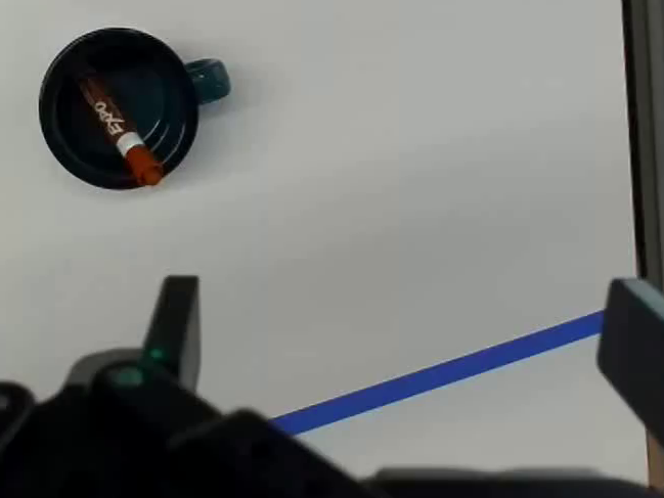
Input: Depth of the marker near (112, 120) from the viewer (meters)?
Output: It's 0.491 m away.
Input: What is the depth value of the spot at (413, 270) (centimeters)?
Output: Maybe 69.0 cm.
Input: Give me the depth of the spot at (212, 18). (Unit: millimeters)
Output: It's roughly 563 mm from the lens.
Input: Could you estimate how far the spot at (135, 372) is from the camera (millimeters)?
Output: I'd estimate 114 mm.
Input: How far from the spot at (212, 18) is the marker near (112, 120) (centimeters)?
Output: My estimate is 12.8 cm.
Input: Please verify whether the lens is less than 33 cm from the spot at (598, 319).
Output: No
